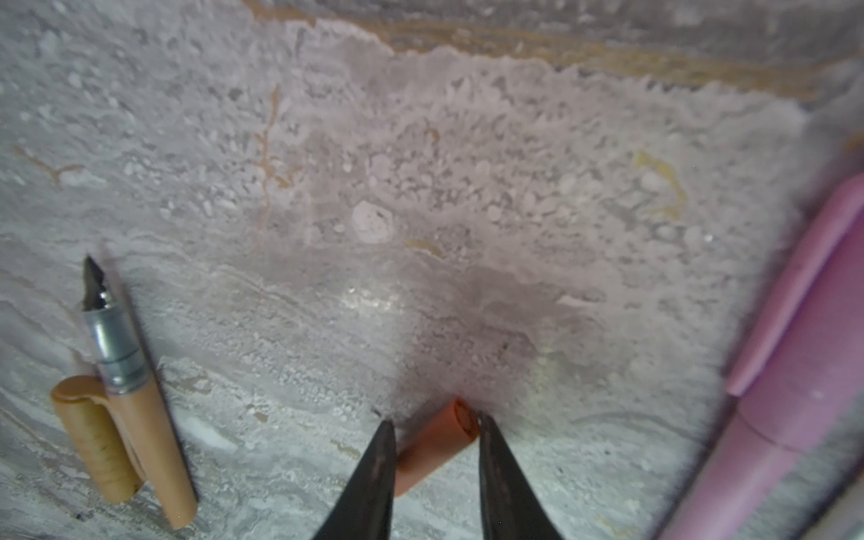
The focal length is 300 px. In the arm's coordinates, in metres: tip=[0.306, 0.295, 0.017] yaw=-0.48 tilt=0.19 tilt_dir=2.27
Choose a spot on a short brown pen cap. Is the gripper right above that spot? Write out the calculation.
Short brown pen cap: at (435, 444)
Where the gripper would land: (431, 436)
Gap right in the picture ≈ 0.002 m
Gap up in the picture ≈ 0.000 m
Picture right, in the arm's axes = (cos(yaw), sin(yaw)) = (cos(-0.48), sin(-0.48)) = (0.887, -0.462)
Picture up, in the arm's axes = (-sin(yaw), cos(yaw)) = (0.462, 0.887)
Move = gap right * picture right + gap up * picture up = 0.002 * (0.887, -0.462) + 0.000 * (0.462, 0.887) = (0.002, -0.001) m
Goal = tip + move = (0.306, 0.295) + (0.002, -0.001) = (0.308, 0.294) m
Length of the move = sqrt(0.002^2 + (-0.001)^2) = 0.002 m
Lined up (within 0.02 m)? 0.002 < 0.02, so yes
